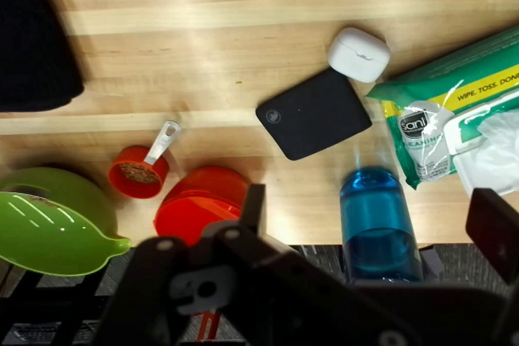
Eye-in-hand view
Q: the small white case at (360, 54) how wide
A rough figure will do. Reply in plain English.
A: That'd be about 6 cm.
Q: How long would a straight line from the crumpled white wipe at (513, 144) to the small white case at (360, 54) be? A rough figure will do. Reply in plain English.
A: The distance is about 19 cm.
